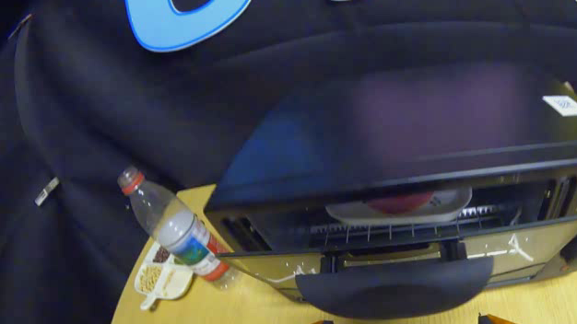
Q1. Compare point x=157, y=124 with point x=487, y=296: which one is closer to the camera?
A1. point x=487, y=296

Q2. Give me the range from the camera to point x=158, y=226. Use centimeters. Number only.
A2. 30.7

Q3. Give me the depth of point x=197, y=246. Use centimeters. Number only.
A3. 32.6

